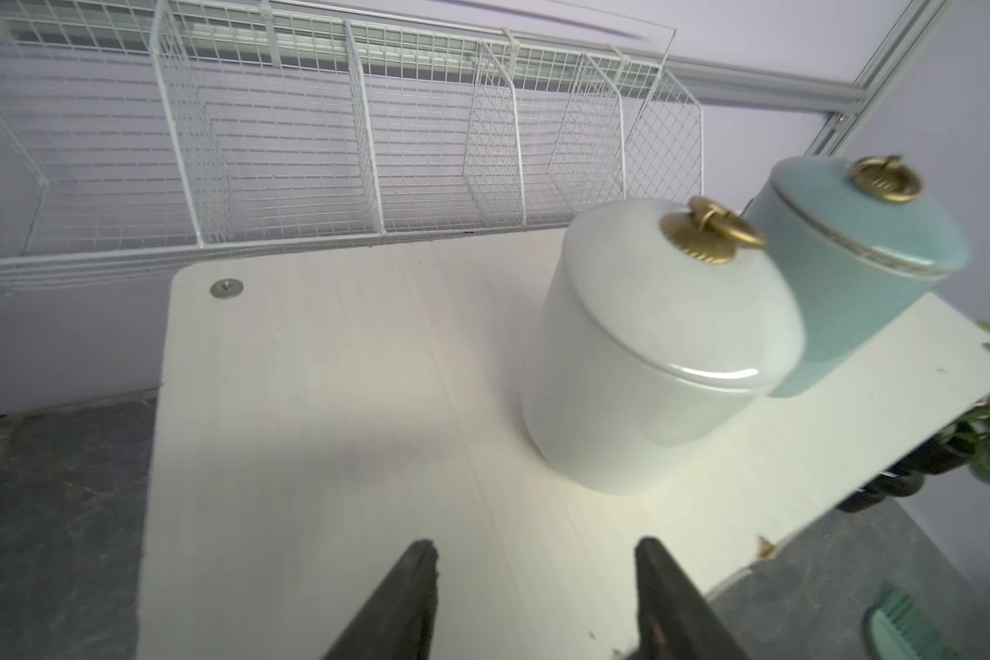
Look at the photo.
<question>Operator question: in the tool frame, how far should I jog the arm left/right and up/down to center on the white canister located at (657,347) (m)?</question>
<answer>right: 0.032 m and up: 0.044 m</answer>
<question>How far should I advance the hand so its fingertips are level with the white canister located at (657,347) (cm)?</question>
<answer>2.2 cm</answer>
